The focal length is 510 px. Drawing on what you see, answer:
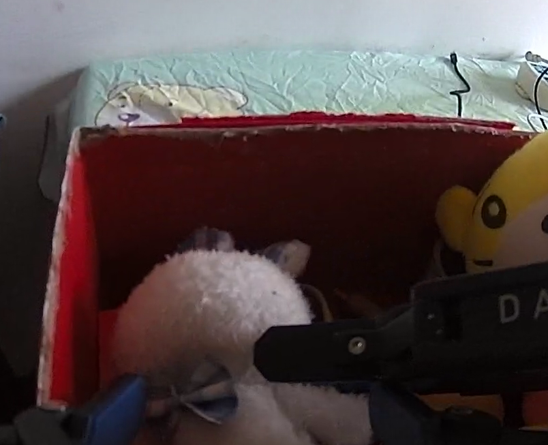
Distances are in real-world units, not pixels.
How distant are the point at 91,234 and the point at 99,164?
0.035m

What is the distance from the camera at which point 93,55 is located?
0.559 meters

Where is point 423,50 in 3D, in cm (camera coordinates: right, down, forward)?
(21.4, -24.9, 68.1)

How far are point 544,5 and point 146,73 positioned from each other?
0.610m

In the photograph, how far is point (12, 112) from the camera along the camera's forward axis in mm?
570

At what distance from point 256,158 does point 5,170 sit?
0.520m

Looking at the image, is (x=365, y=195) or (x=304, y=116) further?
(x=365, y=195)

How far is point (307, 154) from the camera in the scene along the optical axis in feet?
0.806

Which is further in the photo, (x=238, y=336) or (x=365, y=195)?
(x=365, y=195)

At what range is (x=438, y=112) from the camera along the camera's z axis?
54.9cm

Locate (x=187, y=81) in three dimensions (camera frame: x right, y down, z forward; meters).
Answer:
(-0.094, -0.155, 0.535)

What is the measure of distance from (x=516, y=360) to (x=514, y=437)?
0.052ft

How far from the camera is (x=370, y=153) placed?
9.95 inches

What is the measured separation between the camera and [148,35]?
56.5cm

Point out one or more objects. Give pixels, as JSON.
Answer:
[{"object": "bow", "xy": [193, 397]}]

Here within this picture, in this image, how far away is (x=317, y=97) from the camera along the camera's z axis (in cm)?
53.7

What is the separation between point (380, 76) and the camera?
1.960 feet
